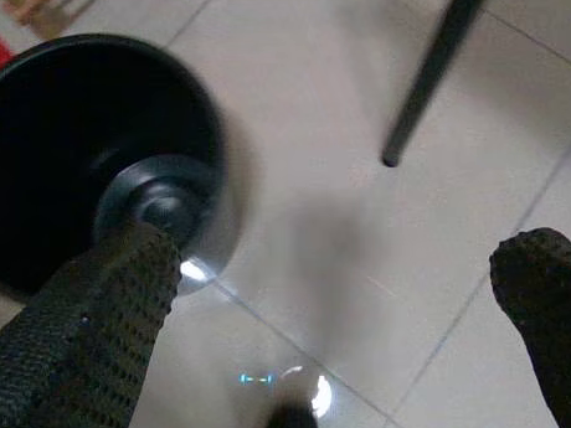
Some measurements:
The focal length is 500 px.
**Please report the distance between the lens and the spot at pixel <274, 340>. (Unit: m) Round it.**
Approx. 0.67m.

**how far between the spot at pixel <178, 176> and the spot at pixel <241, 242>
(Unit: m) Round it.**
Approx. 0.13m.

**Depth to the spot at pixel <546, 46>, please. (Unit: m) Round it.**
Approx. 0.76m.

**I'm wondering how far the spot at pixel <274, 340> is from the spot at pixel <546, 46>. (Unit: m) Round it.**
Approx. 0.61m.

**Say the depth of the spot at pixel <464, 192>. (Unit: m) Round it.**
Approx. 0.70m.

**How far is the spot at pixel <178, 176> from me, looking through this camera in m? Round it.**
Approx. 0.72m.

